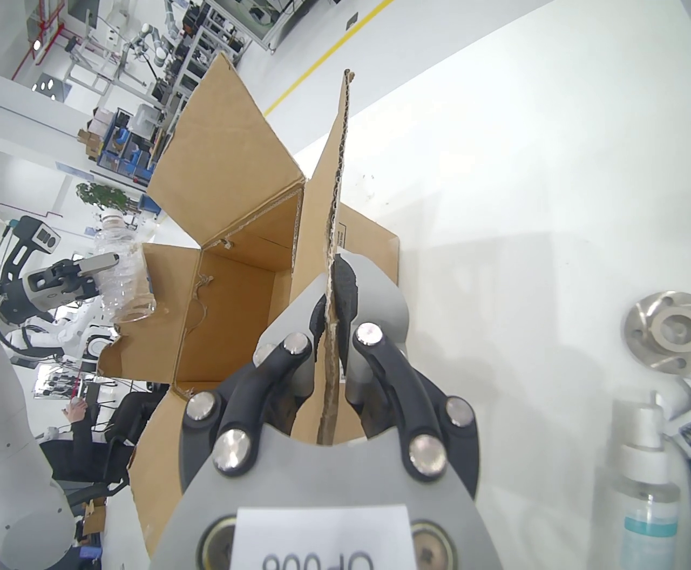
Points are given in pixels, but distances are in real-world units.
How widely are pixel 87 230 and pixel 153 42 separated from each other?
393.4 cm

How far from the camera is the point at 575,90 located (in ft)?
0.740

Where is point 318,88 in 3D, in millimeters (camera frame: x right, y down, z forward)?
(-133, -1404, 1902)

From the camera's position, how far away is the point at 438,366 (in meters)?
0.266

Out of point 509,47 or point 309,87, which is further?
point 309,87

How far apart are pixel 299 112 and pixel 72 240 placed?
6073 millimetres

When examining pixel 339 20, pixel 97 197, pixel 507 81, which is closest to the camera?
pixel 507 81

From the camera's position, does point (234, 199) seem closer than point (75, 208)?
Yes

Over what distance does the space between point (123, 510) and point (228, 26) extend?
6.937m

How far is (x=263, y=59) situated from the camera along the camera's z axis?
122.67 inches

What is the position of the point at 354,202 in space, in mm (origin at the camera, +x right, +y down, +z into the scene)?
(30, -120, 428)

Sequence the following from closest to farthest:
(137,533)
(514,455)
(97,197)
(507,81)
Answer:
(514,455)
(507,81)
(137,533)
(97,197)

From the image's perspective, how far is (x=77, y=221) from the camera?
5.099 metres

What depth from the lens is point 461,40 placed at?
1.065m

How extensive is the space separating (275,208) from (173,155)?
0.145 metres

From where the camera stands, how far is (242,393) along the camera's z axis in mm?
69

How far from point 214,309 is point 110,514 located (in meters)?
5.073

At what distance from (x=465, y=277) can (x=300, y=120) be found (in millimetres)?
2136

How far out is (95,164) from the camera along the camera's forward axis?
455.1cm

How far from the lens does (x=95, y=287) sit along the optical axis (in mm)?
375

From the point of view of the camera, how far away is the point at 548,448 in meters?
0.187

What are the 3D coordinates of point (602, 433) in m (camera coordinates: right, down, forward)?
(0.193, 0.114, 0.166)

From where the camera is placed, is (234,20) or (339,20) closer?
(339,20)
